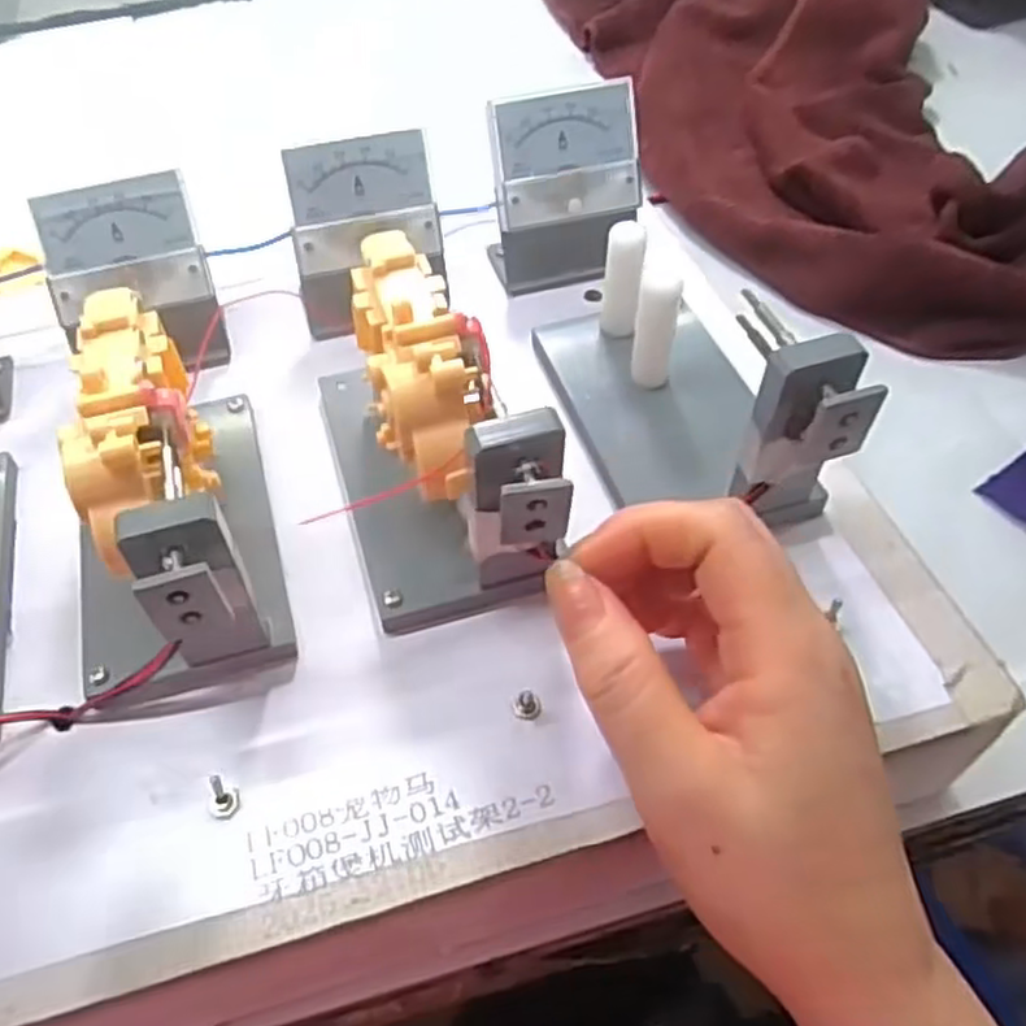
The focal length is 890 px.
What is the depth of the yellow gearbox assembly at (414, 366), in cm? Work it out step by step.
Edges: (398, 230), (453, 499)
Actual span ≈ 9.2 cm
Span in pixels = √((453 - 398)² + (499 - 230)²) = 275 px
Depth = focal length · actual span / span in pixels = 890 · 9.2 / 275 = 29.8 cm
